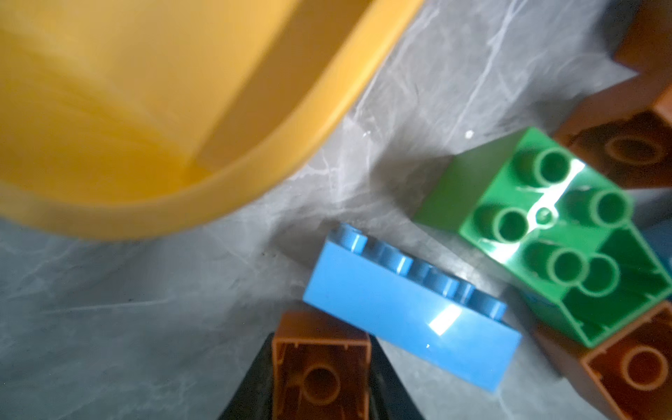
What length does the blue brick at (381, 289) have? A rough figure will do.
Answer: 0.06 metres.
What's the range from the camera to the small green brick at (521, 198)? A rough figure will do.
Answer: 0.06 metres.
